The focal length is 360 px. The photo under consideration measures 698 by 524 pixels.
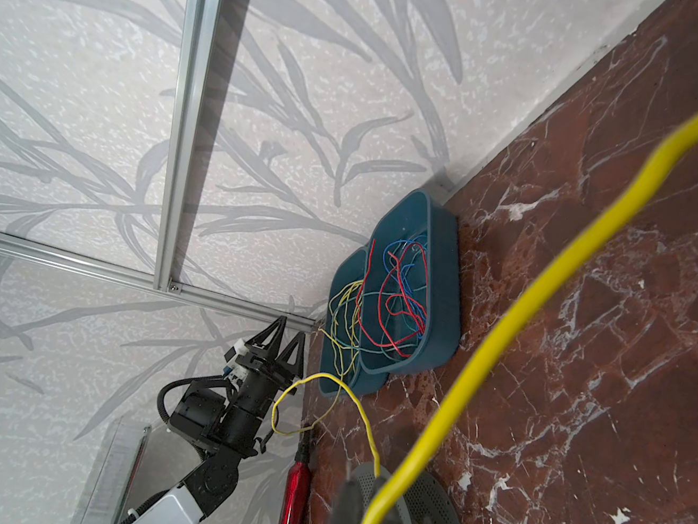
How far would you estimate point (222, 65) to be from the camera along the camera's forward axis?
477 millimetres

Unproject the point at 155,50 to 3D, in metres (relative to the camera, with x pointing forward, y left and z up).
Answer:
(0.469, 0.238, 0.242)

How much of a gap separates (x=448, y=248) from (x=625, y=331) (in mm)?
229

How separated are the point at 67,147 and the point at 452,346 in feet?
2.146

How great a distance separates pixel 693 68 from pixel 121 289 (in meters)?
1.029

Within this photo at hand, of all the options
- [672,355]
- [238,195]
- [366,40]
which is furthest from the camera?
[238,195]

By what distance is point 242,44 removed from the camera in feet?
1.497

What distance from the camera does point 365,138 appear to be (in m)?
0.546

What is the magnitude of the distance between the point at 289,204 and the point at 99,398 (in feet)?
1.839

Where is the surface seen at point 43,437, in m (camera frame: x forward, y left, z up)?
(0.693, 0.588, -0.320)

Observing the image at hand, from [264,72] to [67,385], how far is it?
713 mm

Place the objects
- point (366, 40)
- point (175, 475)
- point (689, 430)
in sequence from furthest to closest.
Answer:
point (175, 475), point (366, 40), point (689, 430)

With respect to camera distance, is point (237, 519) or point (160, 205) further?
point (237, 519)

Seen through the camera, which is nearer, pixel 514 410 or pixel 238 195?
pixel 514 410

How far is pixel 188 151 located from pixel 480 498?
0.556 metres

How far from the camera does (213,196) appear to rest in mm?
665

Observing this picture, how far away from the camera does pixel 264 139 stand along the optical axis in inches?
22.08

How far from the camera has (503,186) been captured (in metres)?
0.463

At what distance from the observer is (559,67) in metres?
0.441

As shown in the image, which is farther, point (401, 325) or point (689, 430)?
point (401, 325)

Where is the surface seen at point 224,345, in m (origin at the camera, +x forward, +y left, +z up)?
(0.925, 0.319, -0.204)

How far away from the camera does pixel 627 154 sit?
32.8 centimetres

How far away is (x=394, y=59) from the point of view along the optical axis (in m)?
0.455
